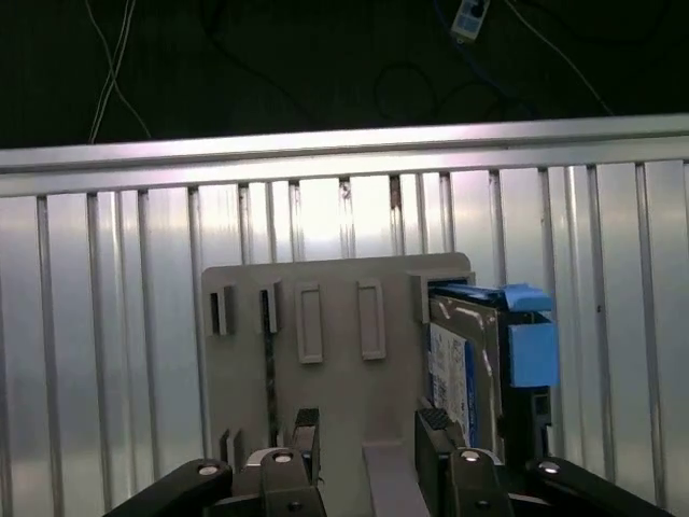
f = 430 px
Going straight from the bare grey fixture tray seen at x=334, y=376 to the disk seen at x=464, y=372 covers 0.126m.
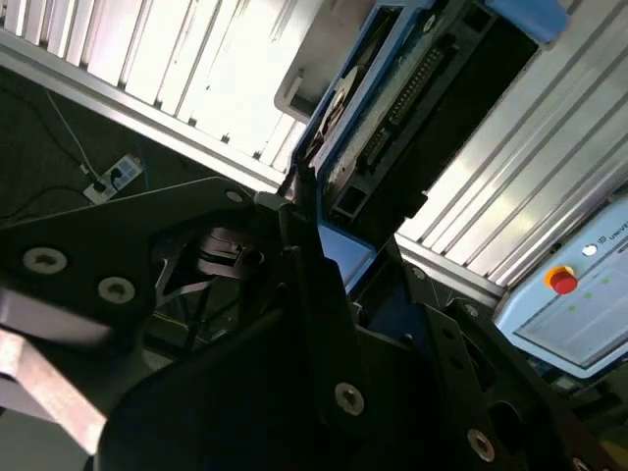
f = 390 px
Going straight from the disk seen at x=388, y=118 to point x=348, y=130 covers 0.028m.
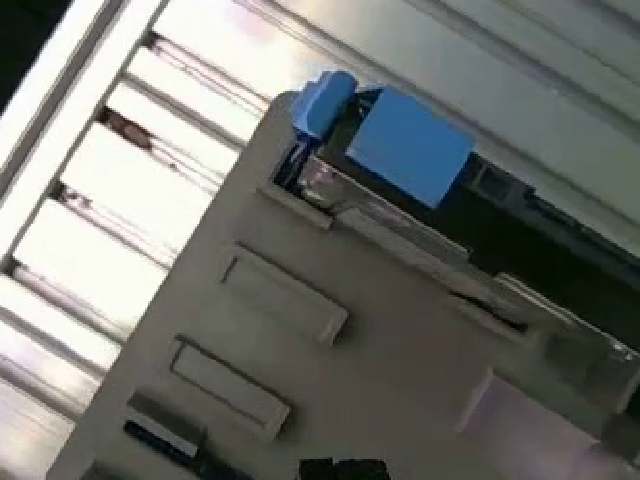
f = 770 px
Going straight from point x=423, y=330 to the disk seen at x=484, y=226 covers 0.152m.
